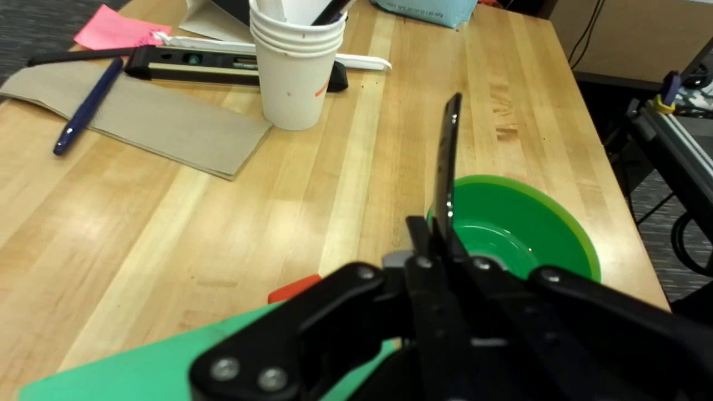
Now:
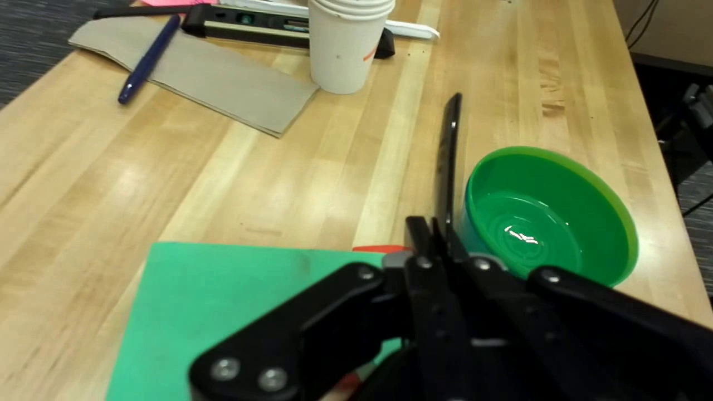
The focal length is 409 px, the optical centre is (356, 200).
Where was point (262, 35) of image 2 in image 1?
[211, 75]
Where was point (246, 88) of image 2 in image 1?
[195, 130]
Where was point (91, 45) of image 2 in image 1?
[23, 94]
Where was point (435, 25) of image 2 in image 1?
[386, 56]
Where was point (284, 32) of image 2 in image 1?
[234, 70]
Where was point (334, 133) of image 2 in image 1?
[290, 172]
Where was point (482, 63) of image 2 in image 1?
[435, 91]
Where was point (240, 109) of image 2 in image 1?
[189, 153]
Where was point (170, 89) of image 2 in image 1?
[112, 136]
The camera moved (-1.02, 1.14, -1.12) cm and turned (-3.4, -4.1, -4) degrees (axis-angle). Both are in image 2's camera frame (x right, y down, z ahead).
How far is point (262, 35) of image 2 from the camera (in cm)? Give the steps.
In image 1: (211, 75)
Lens distortion: small
Corrected for the turn = (211, 75) rotated by (3.4, 4.1, 4) degrees = (250, 42)
Shift in x = 250 − 262 = -12 px
Pixels from centre = 250 − 356 = -106 px
Depth = (focal length × move right − pixels from centre × move ahead) ÷ shift = (409 × (-1.02) − (-106) × (-1.12)) ÷ (-12) = (-417.18 − 118.72) ÷ (-12) = -535.9 ÷ (-12) = 44.7 cm
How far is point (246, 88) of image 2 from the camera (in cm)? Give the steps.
In image 1: (195, 130)
Lens distortion: small
Corrected for the turn = (195, 130) rotated by (3.4, 4.1, 4) degrees = (232, 97)
Shift in x = 232 − 246 = -14 px
Pixels from centre = 232 − 356 = -124 px
Depth = (focal length × move right − pixels from centre × move ahead) ÷ shift = (409 × (-1.02) − (-124) × (-1.12)) ÷ (-14) = (-417.18 − 138.88) ÷ (-14) = -556.06 ÷ (-14) = 39.7 cm
